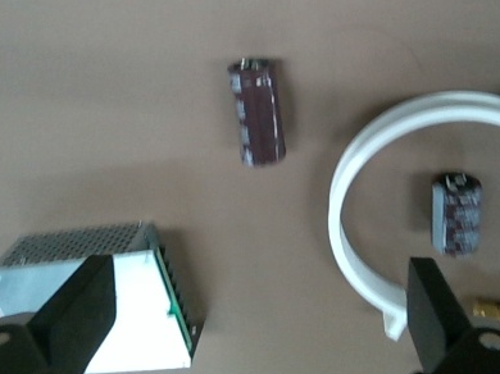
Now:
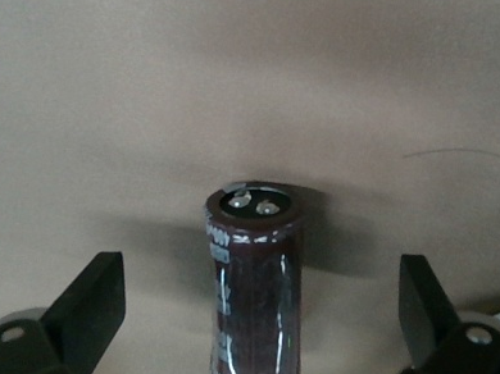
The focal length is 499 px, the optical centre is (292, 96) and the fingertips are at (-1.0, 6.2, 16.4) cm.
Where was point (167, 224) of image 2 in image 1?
[206, 95]
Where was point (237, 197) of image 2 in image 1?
[242, 65]
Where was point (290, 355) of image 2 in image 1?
[278, 140]
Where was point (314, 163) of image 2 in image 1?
[279, 44]
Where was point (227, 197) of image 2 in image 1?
[237, 66]
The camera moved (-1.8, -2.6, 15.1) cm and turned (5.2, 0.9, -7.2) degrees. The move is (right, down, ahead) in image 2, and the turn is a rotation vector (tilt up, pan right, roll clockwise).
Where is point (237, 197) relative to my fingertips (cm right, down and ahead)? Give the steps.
Same point in image 1: (242, 65)
Lens distortion: small
Corrected for the turn = (242, 65) rotated by (-5.2, -0.9, 7.2) degrees = (236, 104)
Disparity in y = 104 − 197 = -93 px
Pixels from centre = 104 − 96 = 8 px
Depth = (focal length × move down − pixels from centre × move ahead) ÷ disparity = (499 × (-2.6) − 8 × 15.1) ÷ (-93) = (-1297.4 − 120.8) ÷ (-93) = -1418.2 ÷ (-93) = 15.2 cm
Right of the camera = (x − centre x) × depth ÷ focal length = (237 − 292) × 15.2 ÷ 499 = -1.7 cm
Down from the camera = (y − centre y) × depth ÷ focal length = (197 − 96) × 15.2 ÷ 499 = 3.1 cm
Offset = (right, down, depth) − fingertips = (-1.7, 3.1, 15.2) − (-1.0, 6.2, 16.4) = (-0.7, -3.1, -1.2) cm
Between the fingers? no
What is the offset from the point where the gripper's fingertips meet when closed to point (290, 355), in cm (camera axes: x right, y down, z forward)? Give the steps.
Same point in image 1: (278, 140)
Lens distortion: small
Corrected for the turn = (278, 140) rotated by (-5.2, -0.9, 7.2) degrees = (262, 183)
Disparity in y = 183 − 355 = -172 px
Pixels from centre = 183 − 96 = 87 px
Depth = (focal length × move down − pixels from centre × move ahead) ÷ disparity = (499 × (-2.6) − 87 × 15.1) ÷ (-172) = (-1297.4 − 1313.7) ÷ (-172) = -2611.1 ÷ (-172) = 15.2 cm
Right of the camera = (x − centre x) × depth ÷ focal length = (290 − 292) × 15.2 ÷ 499 = -0.1 cm
Down from the camera = (y − centre y) × depth ÷ focal length = (355 − 96) × 15.2 ÷ 499 = 7.9 cm
Offset = (right, down, depth) − fingertips = (-0.1, 7.9, 15.2) − (-1.0, 6.2, 16.4) = (0.9, 1.7, -1.2) cm
Between the fingers? maybe
